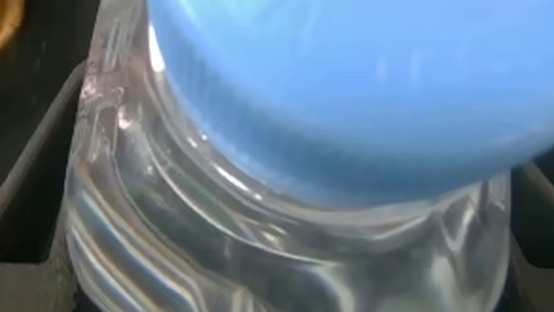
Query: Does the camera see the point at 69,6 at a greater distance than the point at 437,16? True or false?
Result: True.
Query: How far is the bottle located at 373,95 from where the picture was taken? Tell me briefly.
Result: The bottle located at 373,95 sits 5.8 centimeters from the camera.
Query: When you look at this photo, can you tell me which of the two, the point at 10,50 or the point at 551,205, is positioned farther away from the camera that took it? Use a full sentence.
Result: Between the point at 10,50 and the point at 551,205, the more distant from the lens is the point at 10,50.
